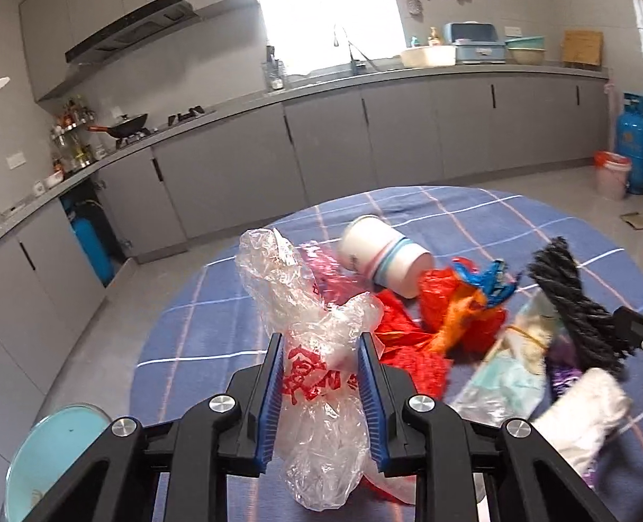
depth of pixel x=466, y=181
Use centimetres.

191.7 centimetres

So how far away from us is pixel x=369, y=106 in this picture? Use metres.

1.657 metres

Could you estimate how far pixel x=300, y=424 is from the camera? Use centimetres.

10.5 centimetres

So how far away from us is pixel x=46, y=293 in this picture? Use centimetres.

113.5 centimetres

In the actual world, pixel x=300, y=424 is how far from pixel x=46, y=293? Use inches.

65.3 inches

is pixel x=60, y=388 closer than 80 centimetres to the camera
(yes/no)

No

